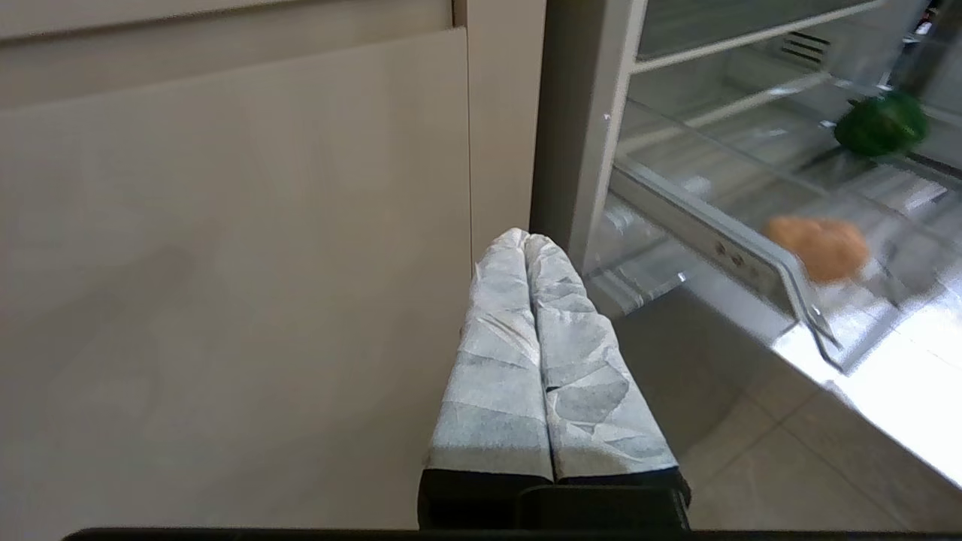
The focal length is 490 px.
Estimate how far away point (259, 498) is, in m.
0.515
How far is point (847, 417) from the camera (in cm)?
128.0
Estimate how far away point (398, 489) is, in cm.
67.8
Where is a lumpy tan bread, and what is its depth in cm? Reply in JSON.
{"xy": [827, 241], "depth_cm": 42.2}
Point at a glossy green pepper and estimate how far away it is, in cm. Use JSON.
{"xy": [883, 126], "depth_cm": 60.6}
